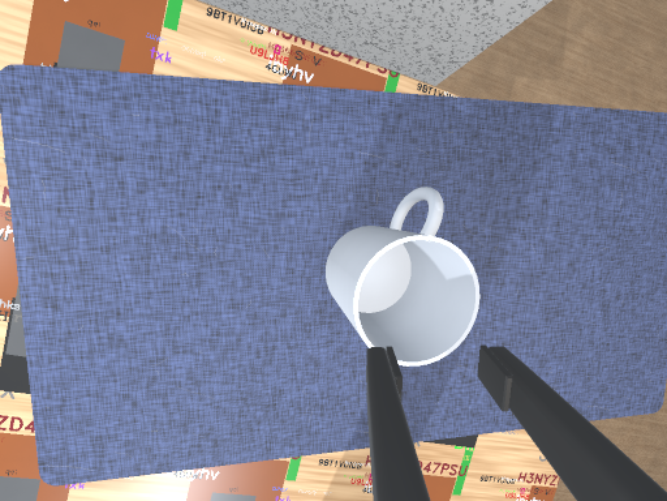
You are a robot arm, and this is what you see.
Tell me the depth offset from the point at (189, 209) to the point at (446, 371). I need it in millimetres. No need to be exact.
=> 65 millimetres
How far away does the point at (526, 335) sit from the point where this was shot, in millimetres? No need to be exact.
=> 365 millimetres
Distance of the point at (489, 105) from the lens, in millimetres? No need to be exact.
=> 325 millimetres
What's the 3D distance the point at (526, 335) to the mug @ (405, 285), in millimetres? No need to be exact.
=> 155 millimetres
